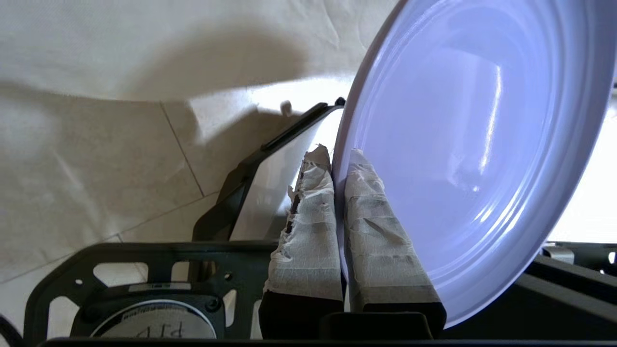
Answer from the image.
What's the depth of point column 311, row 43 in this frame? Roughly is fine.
Around 66 cm.
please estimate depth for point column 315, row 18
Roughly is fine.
The depth is 65 cm.
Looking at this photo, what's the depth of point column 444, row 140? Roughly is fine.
That's 17 cm.
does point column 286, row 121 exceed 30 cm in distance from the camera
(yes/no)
yes
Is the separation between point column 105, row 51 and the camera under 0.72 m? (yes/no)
yes
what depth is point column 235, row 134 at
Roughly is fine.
It's 65 cm away.
